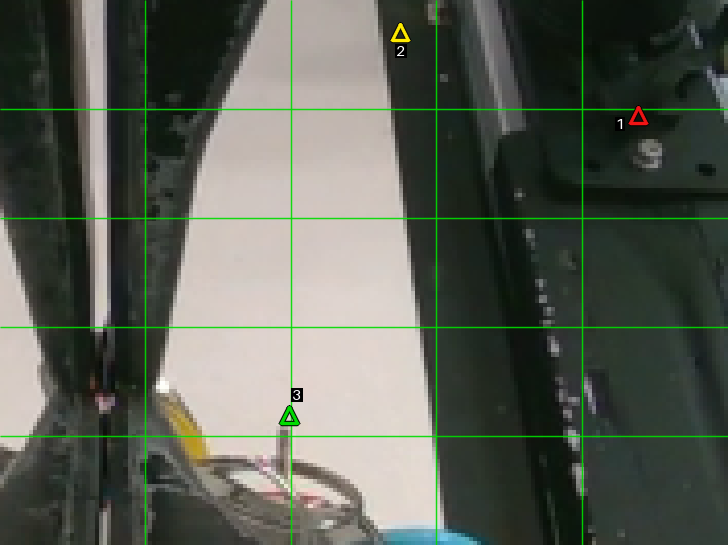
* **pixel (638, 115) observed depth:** 18.1 in
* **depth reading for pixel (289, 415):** 14.6 in
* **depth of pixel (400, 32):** 20.1 in
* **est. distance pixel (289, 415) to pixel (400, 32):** 8.0 in
